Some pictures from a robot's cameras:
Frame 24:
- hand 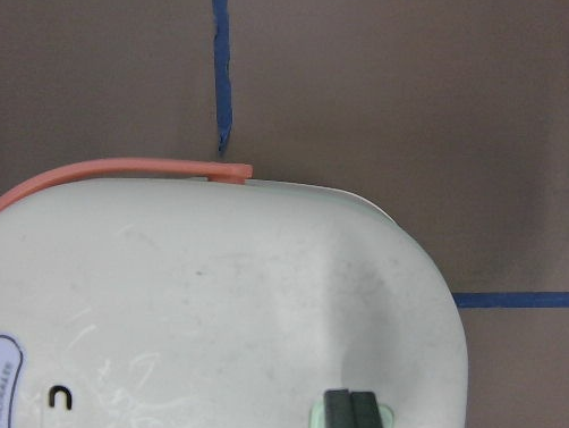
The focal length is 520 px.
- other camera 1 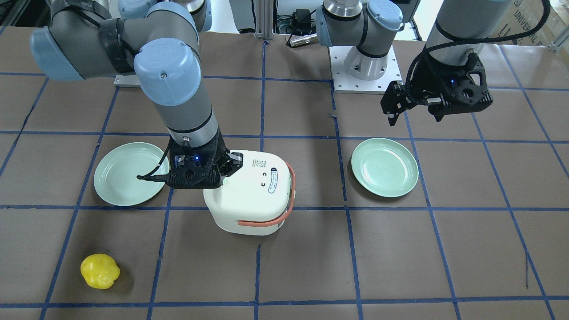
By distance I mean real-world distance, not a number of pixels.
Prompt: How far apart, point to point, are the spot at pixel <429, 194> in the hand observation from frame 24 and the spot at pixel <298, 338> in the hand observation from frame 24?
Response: 198 millimeters

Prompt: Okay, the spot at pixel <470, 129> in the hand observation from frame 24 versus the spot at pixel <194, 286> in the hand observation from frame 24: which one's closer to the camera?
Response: The spot at pixel <194, 286> in the hand observation from frame 24

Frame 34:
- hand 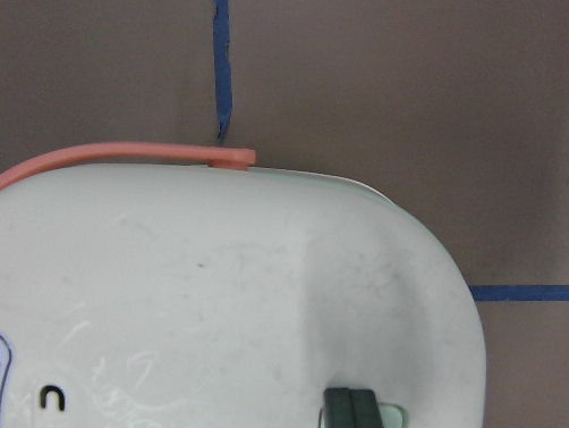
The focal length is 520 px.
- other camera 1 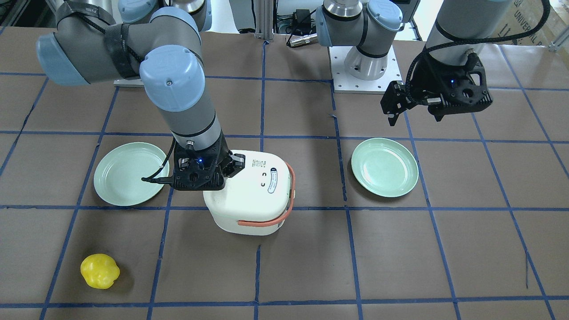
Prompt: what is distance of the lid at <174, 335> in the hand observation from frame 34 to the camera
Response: 155 millimeters

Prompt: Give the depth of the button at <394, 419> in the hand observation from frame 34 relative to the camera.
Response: 149 millimeters

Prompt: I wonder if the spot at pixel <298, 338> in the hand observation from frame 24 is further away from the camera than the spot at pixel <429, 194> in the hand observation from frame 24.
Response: No

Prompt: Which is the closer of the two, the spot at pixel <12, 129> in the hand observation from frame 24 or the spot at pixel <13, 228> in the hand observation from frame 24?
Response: The spot at pixel <13, 228> in the hand observation from frame 24

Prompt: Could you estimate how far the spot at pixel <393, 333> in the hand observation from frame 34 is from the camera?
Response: 149 millimeters

